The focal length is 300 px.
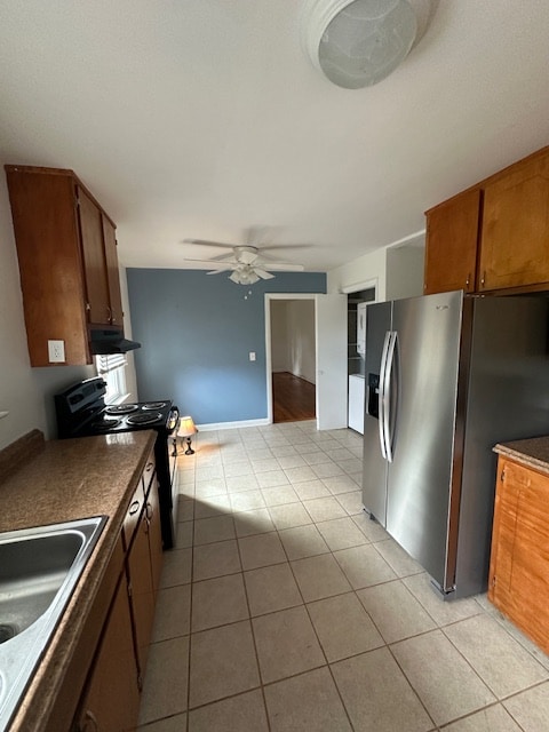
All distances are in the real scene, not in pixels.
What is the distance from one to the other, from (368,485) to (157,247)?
3.04 metres

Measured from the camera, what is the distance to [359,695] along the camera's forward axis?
122 centimetres

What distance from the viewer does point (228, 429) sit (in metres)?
4.52

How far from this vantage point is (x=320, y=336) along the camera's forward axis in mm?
4254

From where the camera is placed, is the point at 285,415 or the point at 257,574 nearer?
the point at 257,574

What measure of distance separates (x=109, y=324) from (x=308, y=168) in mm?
1616

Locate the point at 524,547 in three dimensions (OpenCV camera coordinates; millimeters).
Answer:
(1178, 855, 1397)

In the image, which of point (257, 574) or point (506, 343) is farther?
point (257, 574)

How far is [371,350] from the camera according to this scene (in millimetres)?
2225

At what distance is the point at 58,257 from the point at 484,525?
274cm

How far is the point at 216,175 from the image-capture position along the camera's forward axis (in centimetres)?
168

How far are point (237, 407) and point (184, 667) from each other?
10.9 feet

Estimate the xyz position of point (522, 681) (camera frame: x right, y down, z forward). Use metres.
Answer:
(1.05, 1.34, 1.26)

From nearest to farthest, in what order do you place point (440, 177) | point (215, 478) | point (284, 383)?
point (440, 177)
point (215, 478)
point (284, 383)

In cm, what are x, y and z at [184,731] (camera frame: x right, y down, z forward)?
(-34, 138, 112)

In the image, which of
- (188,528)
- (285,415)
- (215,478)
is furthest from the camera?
(285,415)

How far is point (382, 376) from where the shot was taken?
195cm

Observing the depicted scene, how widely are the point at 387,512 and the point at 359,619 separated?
70cm

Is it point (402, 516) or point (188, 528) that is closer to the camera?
point (402, 516)

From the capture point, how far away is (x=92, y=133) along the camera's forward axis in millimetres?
1299

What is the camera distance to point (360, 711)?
1173mm

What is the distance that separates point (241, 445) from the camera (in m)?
3.89

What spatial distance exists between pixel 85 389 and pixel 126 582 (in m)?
1.48
